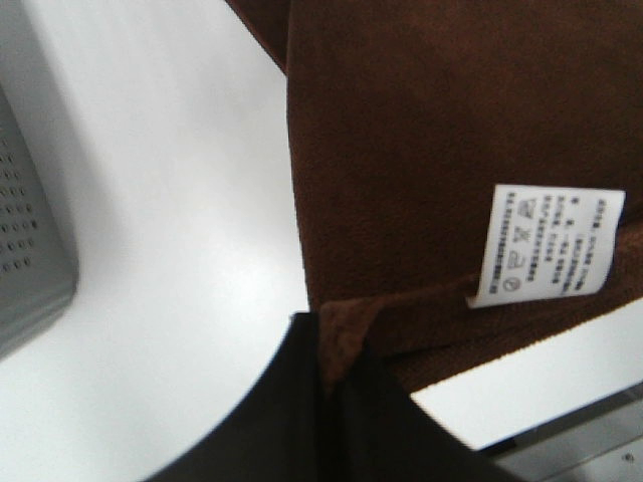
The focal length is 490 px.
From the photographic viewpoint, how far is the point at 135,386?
0.344 meters

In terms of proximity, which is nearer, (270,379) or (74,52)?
(270,379)

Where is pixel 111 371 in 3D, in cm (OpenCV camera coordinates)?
(-14.3, 10.4, 34.3)

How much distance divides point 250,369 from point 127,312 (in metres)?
0.093

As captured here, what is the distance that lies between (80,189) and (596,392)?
0.386 m

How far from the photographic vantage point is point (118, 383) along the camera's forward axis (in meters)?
0.344

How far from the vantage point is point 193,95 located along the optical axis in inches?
13.11

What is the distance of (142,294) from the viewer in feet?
1.116

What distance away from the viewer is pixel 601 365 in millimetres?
355

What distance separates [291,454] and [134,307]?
11.96 inches

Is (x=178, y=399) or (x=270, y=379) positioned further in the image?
(x=178, y=399)

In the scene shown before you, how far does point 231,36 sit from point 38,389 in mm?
273

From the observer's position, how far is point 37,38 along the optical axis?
32.7cm

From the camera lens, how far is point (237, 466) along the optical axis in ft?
0.200

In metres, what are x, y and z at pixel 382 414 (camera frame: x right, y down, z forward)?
(0.009, 0.030, 0.075)

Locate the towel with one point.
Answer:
(432, 140)

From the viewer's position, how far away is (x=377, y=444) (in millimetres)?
67
